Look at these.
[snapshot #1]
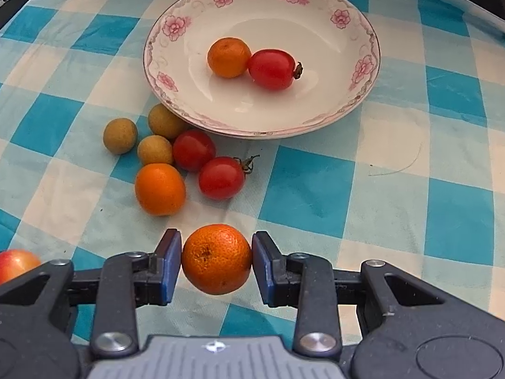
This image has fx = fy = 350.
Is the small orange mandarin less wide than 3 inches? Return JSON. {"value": true}
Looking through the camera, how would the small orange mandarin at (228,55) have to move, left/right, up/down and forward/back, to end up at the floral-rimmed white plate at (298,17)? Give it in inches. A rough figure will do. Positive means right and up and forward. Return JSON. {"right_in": 3, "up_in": 2, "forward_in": 2}
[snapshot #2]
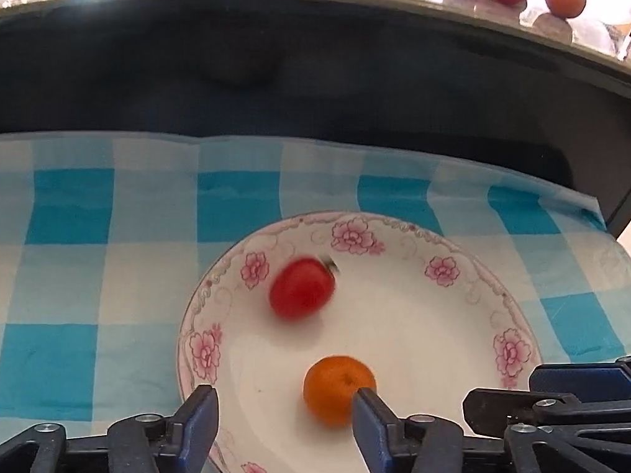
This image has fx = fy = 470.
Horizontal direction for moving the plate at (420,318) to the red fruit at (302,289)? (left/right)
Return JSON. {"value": "left"}
